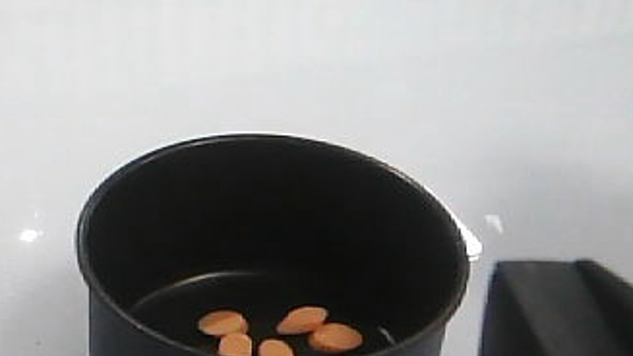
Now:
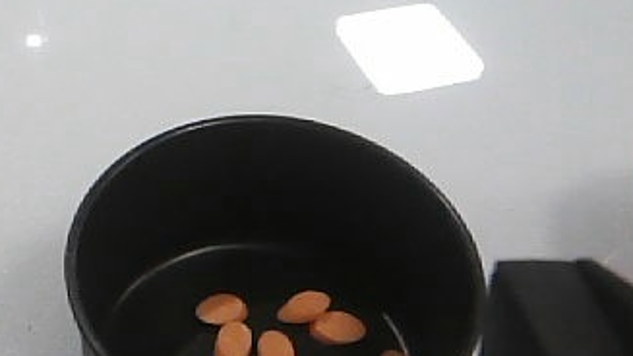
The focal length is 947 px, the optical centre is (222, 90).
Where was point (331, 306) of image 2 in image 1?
[329, 319]
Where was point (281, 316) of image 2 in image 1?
[281, 328]
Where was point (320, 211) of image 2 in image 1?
[314, 230]
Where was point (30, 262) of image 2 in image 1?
[36, 288]
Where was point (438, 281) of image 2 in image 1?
[428, 270]
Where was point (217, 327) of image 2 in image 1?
[219, 338]
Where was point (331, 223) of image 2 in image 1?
[326, 241]
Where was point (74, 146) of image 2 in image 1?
[79, 196]
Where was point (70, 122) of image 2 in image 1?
[75, 178]
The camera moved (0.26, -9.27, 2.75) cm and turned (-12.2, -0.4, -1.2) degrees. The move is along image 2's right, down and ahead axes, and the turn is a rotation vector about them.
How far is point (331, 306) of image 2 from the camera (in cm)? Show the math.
Match in image 1: (329, 319)
Lens distortion: small
Without the rotation = (329, 319) rotated by (12.2, 0.4, 1.2) degrees = (330, 115)
Shift in y = 115 - 306 = -191 px
Pixels from centre = 115 - 90 = 25 px
Depth = (focal length * move down - pixels from centre * move ahead) / shift = (947 * (-9.27) - 25 * 2.75) / (-191) = (-8778.69 - 68.75) / (-191) = -8847.44 / (-191) = 46.3 cm
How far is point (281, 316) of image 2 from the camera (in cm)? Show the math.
Match in image 1: (281, 328)
Lens distortion: small
Without the rotation = (281, 328) rotated by (12.2, 0.4, 1.2) degrees = (283, 123)
Shift in y = 123 - 316 = -193 px
Pixels from centre = 123 - 90 = 33 px
Depth = (focal length * move down - pixels from centre * move ahead) / shift = (947 * (-9.27) - 33 * 2.75) / (-193) = (-8778.69 - 90.75) / (-193) = -8869.44 / (-193) = 46.0 cm
